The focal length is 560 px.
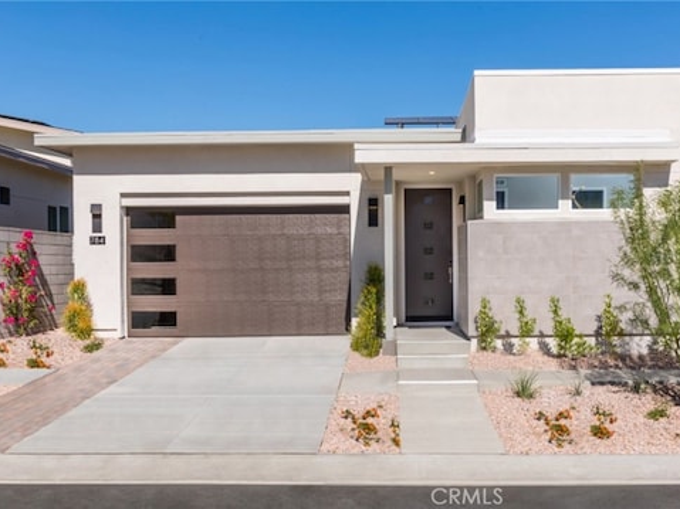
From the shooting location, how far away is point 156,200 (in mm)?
12001

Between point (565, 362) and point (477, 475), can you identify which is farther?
point (565, 362)

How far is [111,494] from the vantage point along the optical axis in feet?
16.0

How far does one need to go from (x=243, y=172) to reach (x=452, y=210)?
4366mm

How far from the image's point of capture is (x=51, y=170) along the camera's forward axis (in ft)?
51.8

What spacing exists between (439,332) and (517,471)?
16.8 feet

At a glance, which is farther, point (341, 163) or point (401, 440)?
point (341, 163)

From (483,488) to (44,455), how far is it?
4282 mm

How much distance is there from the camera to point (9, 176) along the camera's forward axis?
1480 cm

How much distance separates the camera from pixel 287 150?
11672 millimetres

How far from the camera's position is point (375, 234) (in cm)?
1154

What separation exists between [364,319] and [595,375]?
383 cm

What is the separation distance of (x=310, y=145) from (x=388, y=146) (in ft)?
8.55

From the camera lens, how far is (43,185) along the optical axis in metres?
16.1

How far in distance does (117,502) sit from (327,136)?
26.3 ft

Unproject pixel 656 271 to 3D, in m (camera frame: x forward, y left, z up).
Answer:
(6.97, -3.99, -0.21)

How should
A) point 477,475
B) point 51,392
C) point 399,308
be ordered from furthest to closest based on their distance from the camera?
point 399,308
point 51,392
point 477,475

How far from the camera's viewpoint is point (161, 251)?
39.7 ft

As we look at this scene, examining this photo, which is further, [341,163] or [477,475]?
[341,163]

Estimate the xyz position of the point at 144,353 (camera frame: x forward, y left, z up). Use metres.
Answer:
(10.49, 3.59, -1.82)

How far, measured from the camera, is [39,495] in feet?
16.0

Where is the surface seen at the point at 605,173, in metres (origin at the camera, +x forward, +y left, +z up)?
(9.36, -4.48, 1.37)

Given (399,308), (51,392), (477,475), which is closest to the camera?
(477,475)
